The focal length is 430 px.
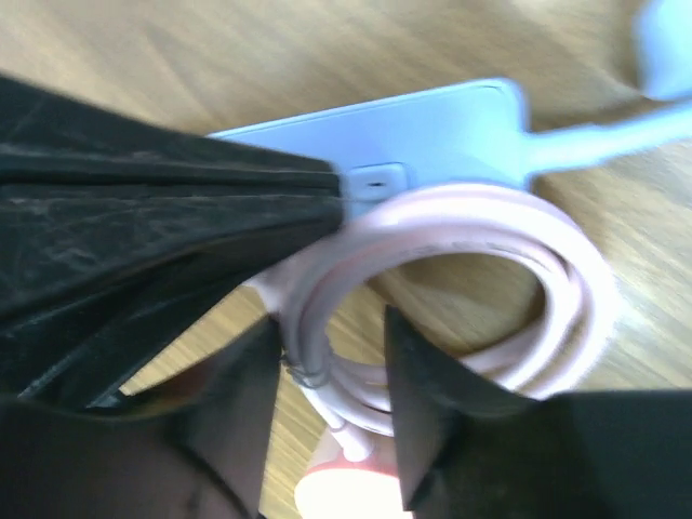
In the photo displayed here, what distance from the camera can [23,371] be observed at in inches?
2.92

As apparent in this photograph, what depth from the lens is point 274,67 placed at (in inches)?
5.87

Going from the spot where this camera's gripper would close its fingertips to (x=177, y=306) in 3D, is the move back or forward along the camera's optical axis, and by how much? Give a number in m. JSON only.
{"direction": "back", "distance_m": 0.053}

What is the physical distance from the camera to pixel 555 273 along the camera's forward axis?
4.73 inches

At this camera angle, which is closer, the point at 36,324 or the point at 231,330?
the point at 36,324

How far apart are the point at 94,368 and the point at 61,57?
0.530 feet

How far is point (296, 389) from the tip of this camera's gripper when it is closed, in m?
0.089

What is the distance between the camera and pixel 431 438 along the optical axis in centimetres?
6.5

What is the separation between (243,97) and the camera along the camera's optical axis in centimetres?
15.9

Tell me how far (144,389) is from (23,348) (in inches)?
0.85

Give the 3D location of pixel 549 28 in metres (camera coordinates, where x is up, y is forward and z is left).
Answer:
(0.063, 0.114, -0.055)

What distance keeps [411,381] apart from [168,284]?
5.1 centimetres

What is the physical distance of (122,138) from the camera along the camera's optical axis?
66mm

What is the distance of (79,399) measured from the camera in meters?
0.092

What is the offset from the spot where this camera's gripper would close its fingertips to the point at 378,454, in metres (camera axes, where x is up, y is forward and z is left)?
(-0.056, 0.018, -0.017)

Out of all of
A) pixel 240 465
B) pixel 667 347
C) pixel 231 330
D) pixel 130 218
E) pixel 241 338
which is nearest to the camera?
pixel 130 218

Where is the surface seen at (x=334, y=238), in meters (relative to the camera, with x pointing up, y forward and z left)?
(0.006, 0.114, 0.004)

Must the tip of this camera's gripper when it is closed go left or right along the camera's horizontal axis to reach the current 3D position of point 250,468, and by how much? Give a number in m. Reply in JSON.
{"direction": "left", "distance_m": 0.017}

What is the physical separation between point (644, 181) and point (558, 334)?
0.170 ft

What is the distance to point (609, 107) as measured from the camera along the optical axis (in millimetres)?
117

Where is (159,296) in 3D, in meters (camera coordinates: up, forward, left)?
(-0.007, 0.087, 0.039)

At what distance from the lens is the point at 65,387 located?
0.297 feet

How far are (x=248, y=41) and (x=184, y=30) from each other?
0.028 meters

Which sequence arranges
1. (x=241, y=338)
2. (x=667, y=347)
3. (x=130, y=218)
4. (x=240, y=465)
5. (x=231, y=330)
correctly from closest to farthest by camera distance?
(x=130, y=218), (x=240, y=465), (x=241, y=338), (x=667, y=347), (x=231, y=330)

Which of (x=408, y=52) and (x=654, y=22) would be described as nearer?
(x=654, y=22)

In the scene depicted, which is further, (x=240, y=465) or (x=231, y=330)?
(x=231, y=330)

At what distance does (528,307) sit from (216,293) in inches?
4.28
